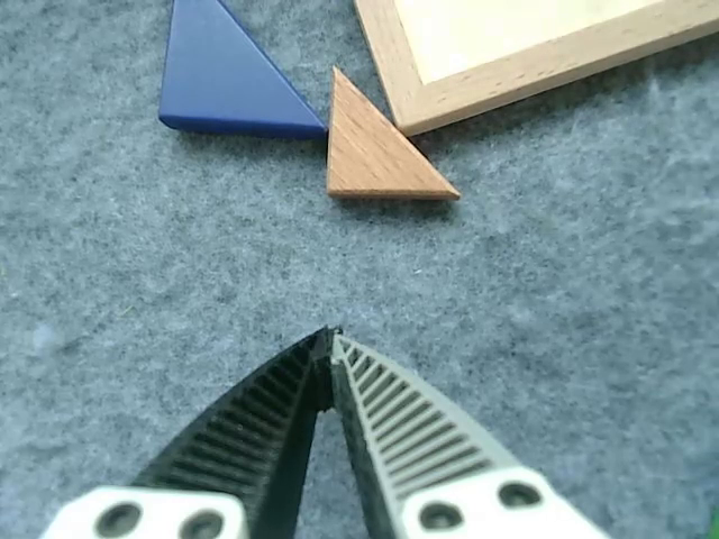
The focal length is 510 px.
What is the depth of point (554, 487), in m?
0.125
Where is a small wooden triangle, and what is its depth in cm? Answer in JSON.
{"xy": [373, 163], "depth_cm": 13.0}
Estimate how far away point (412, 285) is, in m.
0.134
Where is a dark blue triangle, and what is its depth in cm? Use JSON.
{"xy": [223, 87], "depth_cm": 13.7}
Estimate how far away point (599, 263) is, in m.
0.129
